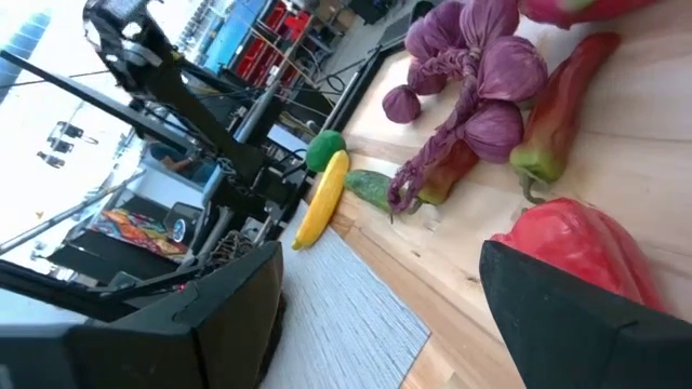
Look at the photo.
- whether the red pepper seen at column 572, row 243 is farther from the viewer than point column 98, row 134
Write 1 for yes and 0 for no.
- 0
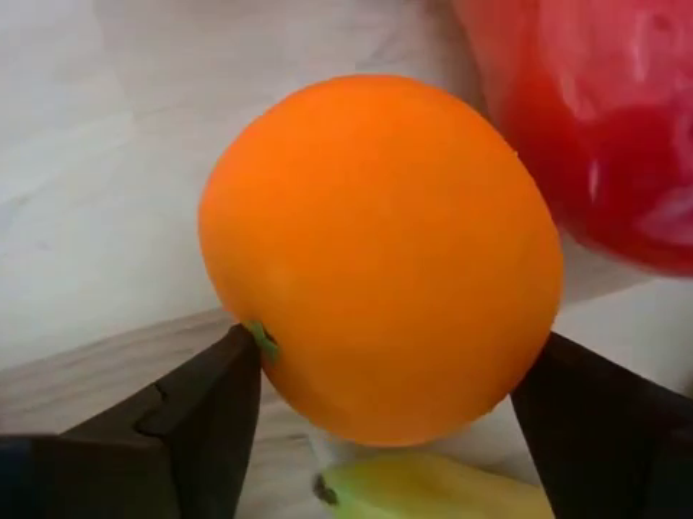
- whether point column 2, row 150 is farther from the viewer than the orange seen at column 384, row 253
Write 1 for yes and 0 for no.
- 1
